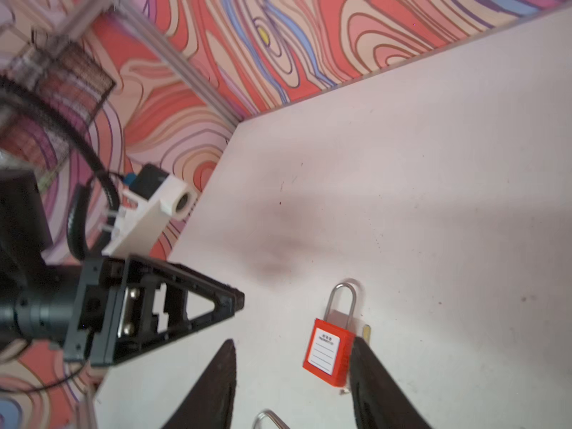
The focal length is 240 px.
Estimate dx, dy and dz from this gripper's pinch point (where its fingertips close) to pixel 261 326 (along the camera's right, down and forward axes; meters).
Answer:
(-0.032, 0.087, 0.221)

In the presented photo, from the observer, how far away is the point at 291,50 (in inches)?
19.10

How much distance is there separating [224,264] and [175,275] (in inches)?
10.17

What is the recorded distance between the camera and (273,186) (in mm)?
447

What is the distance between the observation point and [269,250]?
375 millimetres

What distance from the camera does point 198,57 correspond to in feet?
2.02

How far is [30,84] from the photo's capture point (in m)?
0.45

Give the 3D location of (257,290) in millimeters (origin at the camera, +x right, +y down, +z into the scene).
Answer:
(-41, 104, 349)

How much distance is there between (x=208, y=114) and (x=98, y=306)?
649 mm

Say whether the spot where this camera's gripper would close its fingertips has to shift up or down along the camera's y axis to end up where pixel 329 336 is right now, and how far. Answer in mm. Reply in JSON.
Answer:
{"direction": "down", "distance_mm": 60}

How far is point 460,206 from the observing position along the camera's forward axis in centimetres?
22.9

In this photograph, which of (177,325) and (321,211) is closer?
(177,325)

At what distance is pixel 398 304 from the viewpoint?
225mm

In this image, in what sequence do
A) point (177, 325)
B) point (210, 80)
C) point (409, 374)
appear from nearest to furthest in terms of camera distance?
1. point (177, 325)
2. point (409, 374)
3. point (210, 80)

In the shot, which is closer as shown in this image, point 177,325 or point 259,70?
point 177,325

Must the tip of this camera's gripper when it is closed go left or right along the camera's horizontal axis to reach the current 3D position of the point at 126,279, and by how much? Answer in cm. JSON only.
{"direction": "left", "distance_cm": 10.6}

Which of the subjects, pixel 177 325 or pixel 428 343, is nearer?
pixel 177 325

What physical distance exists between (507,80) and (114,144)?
0.71 meters

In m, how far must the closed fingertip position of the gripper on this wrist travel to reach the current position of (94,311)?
0.15

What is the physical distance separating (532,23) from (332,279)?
35.7 centimetres

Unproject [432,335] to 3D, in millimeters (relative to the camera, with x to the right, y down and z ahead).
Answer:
(121, 94, 198)

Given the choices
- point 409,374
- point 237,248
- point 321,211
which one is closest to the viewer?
point 409,374

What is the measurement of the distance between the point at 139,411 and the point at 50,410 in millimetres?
306

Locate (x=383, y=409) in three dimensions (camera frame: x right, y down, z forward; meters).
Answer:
(0.025, 0.047, 0.061)

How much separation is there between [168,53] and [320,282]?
2.144ft

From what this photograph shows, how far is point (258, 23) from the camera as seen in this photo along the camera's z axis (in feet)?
1.54

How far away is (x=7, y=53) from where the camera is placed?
1.457 feet
